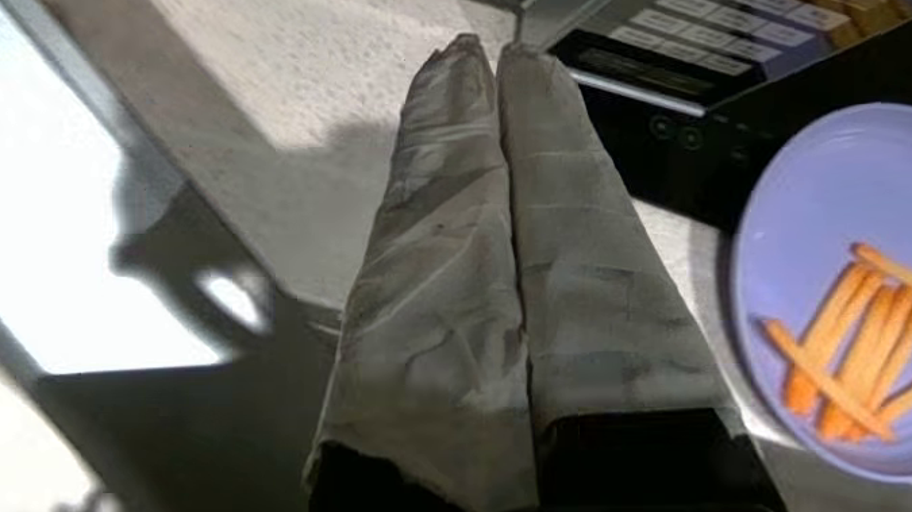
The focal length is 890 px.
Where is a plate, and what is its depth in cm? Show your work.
Pixel: (865, 180)
Edge pixels: (885, 104), (885, 478)
Apparent size = 478 − 104 = 374 px
True size ≈ 19.8 cm
Distance from the camera = focal length × true size ÷ apparent size = 890 × 19.8 ÷ 374 = 47.1 cm
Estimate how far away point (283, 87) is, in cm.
42.6
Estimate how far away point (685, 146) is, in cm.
47.6
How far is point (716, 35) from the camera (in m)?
0.366
